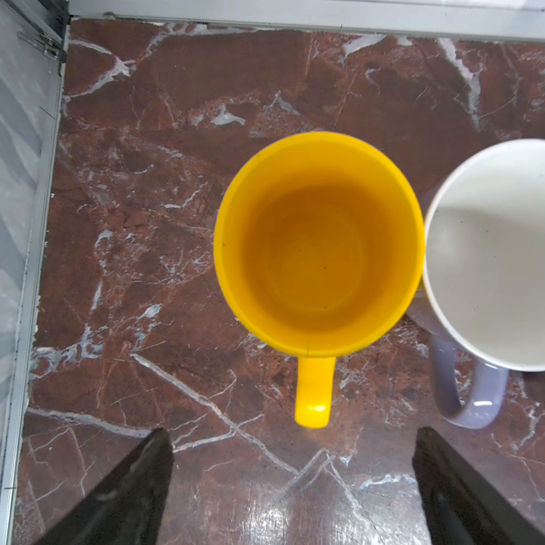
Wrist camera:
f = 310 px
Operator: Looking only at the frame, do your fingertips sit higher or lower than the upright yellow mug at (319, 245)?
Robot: lower
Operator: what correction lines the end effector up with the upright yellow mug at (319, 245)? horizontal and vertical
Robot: 2.0 cm right and 0.9 cm up
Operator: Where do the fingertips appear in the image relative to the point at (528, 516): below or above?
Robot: above
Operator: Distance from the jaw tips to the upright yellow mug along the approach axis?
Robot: ~13.1 cm
